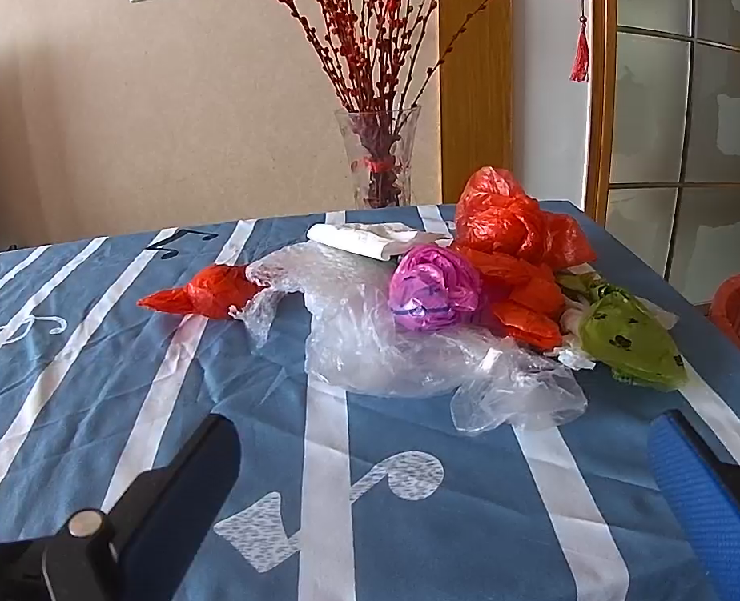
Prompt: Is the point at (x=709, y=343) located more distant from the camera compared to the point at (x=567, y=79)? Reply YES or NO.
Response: NO

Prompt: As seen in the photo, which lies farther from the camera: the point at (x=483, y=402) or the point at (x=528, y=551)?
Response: point at (x=483, y=402)

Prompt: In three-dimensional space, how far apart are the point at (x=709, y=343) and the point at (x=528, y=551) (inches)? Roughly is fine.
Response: 10

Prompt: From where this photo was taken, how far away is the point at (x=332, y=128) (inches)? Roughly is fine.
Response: 40

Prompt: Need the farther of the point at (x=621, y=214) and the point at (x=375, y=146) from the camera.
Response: point at (x=621, y=214)

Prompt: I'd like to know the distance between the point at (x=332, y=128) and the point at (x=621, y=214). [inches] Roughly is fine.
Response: 39

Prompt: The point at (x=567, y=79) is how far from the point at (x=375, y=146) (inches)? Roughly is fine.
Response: 22

